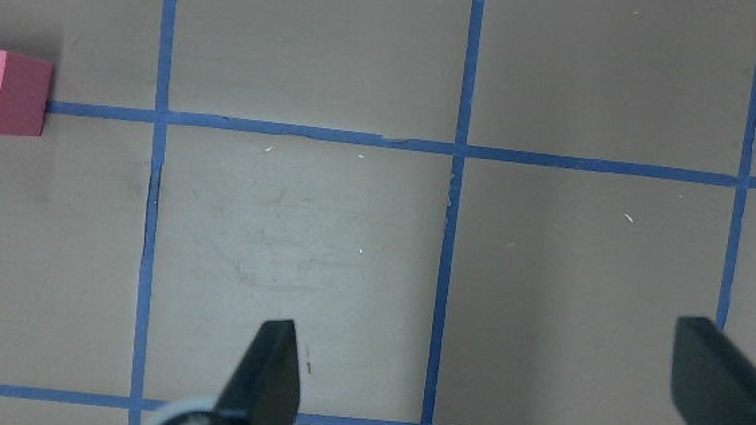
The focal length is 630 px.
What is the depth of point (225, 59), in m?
0.496
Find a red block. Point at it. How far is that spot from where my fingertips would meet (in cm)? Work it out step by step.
Where the fingertips would meet: pixel (483, 332), depth ≈ 15.9 cm
Red block: pixel (23, 94), depth ≈ 46.5 cm
Ahead = object depth − fingertip depth = 46.5 − 15.9 = 30.6 cm
Right of the fingertips ≈ -32.2 cm
Down from the fingertips ≈ -10.3 cm
Distance = √(ahead² + right² + down²) = √(30.6² + (-32.2)² + (-10.3)²) = 45.6 cm
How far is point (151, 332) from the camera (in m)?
0.511
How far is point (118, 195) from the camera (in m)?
0.501
